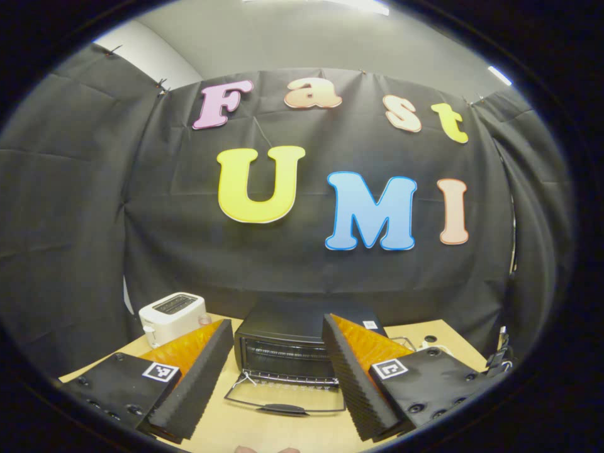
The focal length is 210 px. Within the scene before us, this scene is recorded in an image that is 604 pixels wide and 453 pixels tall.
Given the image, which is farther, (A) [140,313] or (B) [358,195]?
(B) [358,195]

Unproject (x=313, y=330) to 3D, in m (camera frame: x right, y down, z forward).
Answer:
(0.035, 0.273, 0.411)

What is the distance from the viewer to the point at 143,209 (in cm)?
73.4

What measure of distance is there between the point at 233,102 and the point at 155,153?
0.49 m

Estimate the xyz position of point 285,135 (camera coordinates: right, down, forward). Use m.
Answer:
(-0.053, -0.415, 0.734)

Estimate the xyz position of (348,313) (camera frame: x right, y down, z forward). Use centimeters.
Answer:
(13.9, 27.5, 51.5)

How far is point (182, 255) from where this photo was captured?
2.422 feet

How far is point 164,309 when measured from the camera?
432 millimetres

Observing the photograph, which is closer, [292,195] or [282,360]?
[282,360]

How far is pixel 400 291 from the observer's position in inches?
27.89

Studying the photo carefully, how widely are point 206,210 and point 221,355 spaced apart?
73.1 cm

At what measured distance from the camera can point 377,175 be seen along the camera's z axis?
2.367 ft

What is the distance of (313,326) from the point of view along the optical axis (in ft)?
1.41

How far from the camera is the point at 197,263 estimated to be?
0.74m

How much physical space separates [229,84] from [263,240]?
36.69 inches

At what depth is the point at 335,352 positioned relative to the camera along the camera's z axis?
0.10m

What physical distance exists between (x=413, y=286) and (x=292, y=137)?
32.99 inches

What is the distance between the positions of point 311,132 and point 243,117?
31.3 cm

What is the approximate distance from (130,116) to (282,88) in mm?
846

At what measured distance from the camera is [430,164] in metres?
0.70

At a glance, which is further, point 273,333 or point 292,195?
point 292,195
